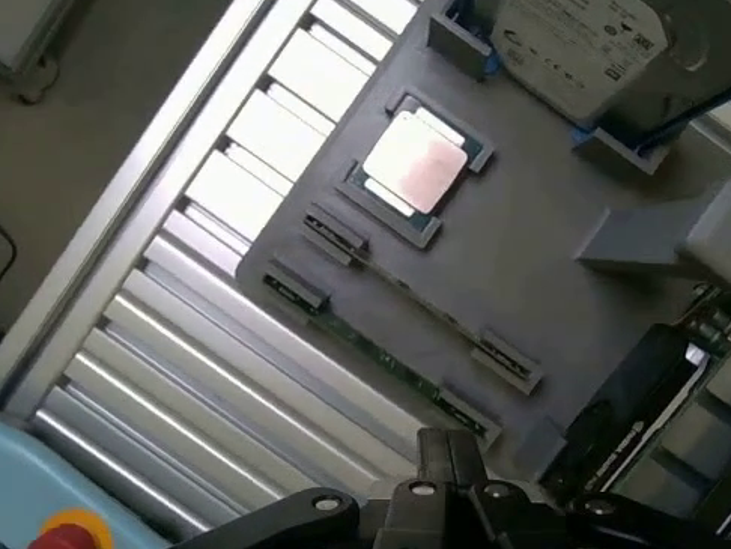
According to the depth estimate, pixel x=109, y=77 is 121 cm from the camera.
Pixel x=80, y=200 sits 122 cm from the camera.
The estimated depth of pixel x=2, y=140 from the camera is 124 cm.
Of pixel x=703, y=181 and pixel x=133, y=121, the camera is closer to pixel x=703, y=181.
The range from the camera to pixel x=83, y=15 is 121 cm.
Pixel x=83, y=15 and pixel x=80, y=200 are 37 cm apart.
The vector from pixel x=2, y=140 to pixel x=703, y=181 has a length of 133 cm.
